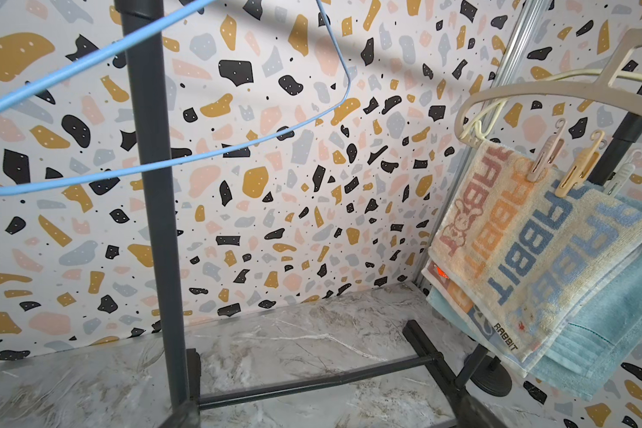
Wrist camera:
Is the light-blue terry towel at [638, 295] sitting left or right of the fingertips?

Right, that's it.

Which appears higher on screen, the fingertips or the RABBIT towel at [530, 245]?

In the image, the RABBIT towel at [530, 245] appears higher than the fingertips.

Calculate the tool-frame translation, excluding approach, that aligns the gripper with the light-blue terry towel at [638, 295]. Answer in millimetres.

It's 371 mm right and 111 mm down.

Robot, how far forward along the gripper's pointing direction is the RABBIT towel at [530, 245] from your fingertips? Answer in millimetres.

Approximately 304 mm.

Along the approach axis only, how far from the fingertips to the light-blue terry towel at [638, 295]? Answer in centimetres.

About 22.1 cm, forward only.

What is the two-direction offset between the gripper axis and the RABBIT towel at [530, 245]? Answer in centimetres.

Shift 28.9 cm right and 9.0 cm down.

